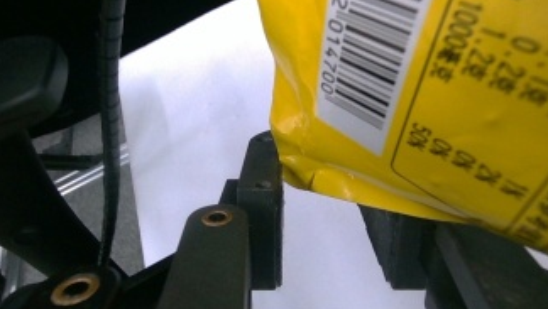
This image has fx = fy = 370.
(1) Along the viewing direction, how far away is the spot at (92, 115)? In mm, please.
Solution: 1296 millimeters.
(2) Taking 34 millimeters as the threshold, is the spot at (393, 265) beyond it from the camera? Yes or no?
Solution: Yes.
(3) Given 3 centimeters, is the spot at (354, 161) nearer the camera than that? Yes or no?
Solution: No.
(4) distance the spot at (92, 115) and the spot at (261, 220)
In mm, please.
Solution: 1375 millimeters.
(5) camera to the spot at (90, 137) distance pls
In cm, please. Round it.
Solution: 134 centimeters.
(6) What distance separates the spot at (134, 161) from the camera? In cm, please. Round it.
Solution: 29 centimeters.
